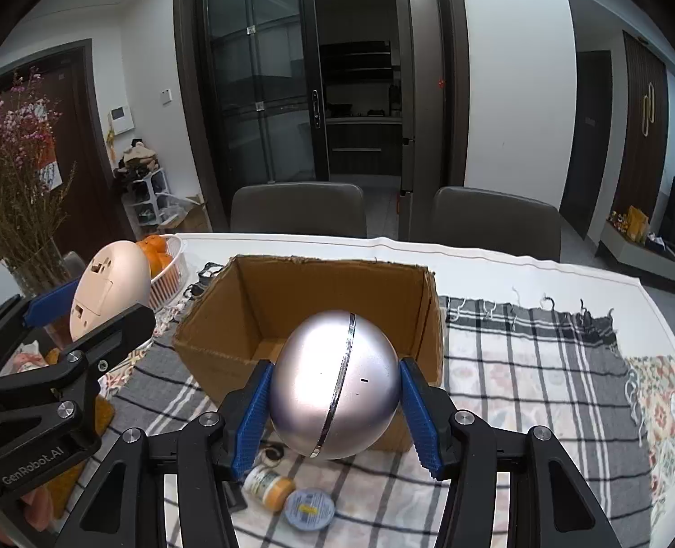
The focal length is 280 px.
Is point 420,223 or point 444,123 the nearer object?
point 444,123

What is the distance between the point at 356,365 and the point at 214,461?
59mm

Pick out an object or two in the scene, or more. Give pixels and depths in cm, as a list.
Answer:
- silver metallic sphere (333, 384): 9.2 cm

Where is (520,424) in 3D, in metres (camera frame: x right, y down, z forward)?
(0.232, 0.183, 0.254)

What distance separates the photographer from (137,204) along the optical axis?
1.498 metres

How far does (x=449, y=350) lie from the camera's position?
14.40 inches

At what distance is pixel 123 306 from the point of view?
3.89 inches

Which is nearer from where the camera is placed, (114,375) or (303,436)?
(303,436)

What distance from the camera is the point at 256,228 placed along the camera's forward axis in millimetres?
715

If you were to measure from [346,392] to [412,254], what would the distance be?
51.4 cm

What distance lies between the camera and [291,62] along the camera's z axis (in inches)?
44.91

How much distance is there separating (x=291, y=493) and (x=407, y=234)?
1.705 m

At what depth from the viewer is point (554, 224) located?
0.551m

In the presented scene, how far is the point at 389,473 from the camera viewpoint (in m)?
0.237

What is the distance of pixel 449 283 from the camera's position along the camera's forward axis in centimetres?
48.9

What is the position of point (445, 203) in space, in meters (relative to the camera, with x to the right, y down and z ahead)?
(0.257, -0.172, 0.618)

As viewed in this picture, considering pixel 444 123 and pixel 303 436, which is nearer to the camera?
pixel 303 436

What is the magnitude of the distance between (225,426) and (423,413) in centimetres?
6.3
